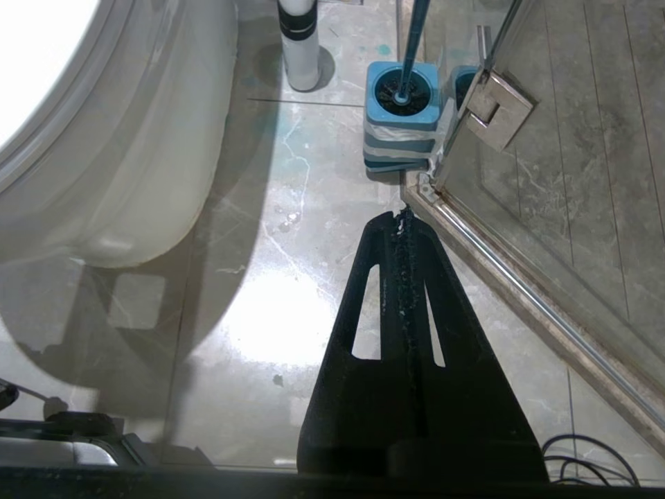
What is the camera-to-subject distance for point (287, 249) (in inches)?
27.22

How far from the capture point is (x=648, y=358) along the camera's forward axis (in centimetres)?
55.2

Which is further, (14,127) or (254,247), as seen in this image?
(254,247)

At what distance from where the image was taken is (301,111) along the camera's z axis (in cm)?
77.1

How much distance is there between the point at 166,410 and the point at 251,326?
0.16 m

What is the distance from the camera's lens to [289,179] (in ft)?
2.39

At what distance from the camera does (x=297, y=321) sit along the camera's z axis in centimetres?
65.5

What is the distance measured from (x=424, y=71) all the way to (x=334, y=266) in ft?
0.99

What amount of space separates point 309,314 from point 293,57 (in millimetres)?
403

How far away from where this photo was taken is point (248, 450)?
1.981ft

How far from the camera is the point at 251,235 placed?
702mm

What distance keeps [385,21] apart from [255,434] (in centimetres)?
74.0

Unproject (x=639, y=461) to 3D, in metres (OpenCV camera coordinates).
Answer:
(0.409, 0.283, 0.568)

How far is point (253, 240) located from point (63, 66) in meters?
0.46

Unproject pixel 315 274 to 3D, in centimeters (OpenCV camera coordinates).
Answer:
(-2.6, 3.7, 67.7)

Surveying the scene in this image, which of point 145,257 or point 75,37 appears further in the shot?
point 145,257

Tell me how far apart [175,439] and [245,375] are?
0.12 meters

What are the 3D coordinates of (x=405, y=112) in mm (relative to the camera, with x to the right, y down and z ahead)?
(94, -177, 571)

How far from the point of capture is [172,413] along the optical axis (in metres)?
0.62

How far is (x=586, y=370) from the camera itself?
58.9 cm
